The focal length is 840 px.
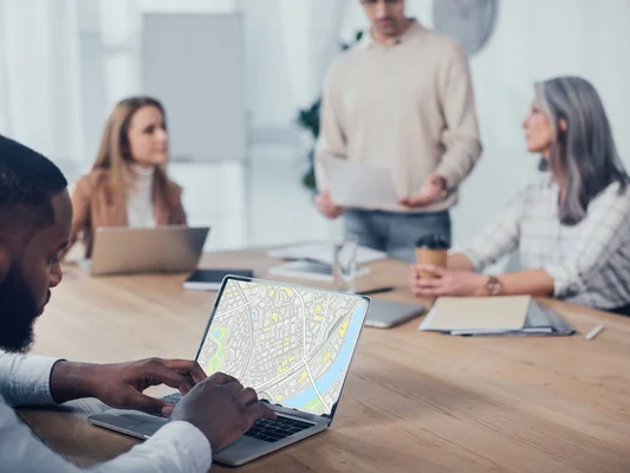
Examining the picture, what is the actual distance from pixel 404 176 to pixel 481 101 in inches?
43.0

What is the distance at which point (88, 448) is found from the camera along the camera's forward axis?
117 centimetres

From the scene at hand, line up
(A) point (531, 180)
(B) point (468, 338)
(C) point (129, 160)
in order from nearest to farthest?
(B) point (468, 338), (C) point (129, 160), (A) point (531, 180)

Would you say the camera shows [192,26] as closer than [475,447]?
No

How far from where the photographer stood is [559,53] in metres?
3.76

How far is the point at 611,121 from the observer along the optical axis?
11.6ft

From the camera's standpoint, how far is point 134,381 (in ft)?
4.25

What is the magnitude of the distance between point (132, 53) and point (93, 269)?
2.35 m

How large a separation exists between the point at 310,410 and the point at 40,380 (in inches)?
17.0

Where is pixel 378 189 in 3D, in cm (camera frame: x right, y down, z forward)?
(21, -15, 277)

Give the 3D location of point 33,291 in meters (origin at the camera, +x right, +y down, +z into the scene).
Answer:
(-0.34, 0.07, 1.03)

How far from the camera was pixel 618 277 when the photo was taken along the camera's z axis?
239cm

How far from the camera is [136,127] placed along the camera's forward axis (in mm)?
2960

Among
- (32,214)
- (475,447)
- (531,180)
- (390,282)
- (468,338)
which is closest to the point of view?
(32,214)

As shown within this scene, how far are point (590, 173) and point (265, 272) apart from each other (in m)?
0.97

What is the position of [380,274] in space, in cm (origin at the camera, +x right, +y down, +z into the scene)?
(19, 11, 241)

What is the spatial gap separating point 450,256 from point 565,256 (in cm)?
34

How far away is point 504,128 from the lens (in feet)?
13.3

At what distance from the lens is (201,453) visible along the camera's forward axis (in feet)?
3.37

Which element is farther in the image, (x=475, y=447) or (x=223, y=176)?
(x=223, y=176)

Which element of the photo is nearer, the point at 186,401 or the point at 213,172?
the point at 186,401

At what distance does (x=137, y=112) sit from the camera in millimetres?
2977

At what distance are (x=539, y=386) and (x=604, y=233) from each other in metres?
0.97
